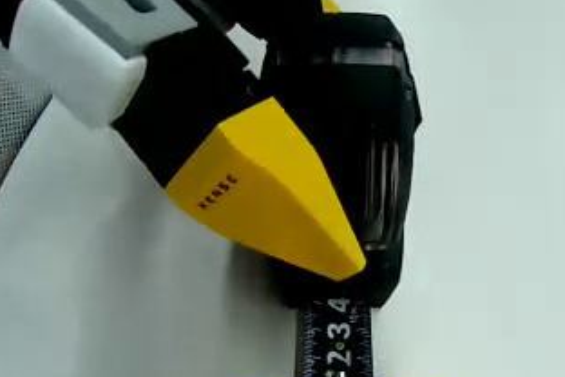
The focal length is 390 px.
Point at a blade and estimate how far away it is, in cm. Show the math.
Location: (337, 350)
Endpoints: (299, 360), (372, 360)
Span in the image = 372 - 299 = 73 px
Actual span ≈ 2.3 cm
Depth = focal length · actual span / span in the image = 390 · 2.3 / 73 = 12.3 cm
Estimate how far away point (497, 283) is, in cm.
14.7
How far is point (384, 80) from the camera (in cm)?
9.9
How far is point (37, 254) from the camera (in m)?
0.160
